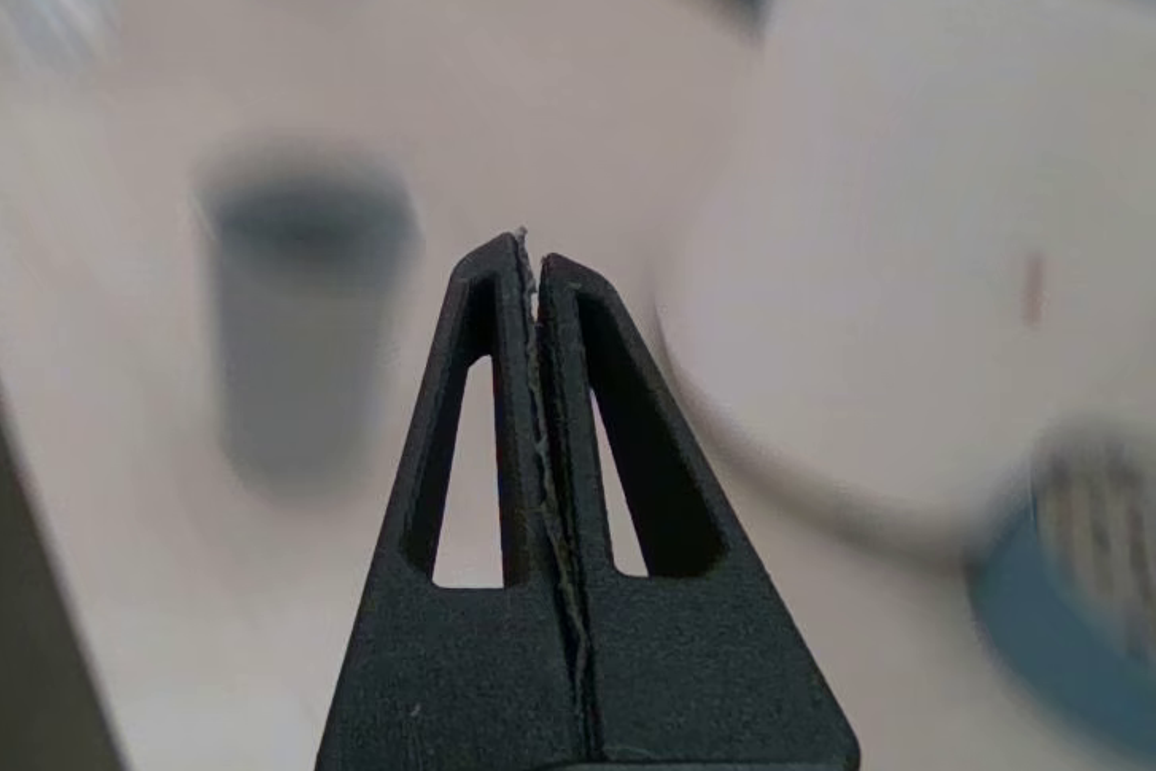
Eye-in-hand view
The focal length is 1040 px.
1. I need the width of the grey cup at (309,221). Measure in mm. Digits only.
60
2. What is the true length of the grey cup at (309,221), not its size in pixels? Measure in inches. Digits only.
4.9
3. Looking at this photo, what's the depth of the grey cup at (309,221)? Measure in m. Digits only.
0.392
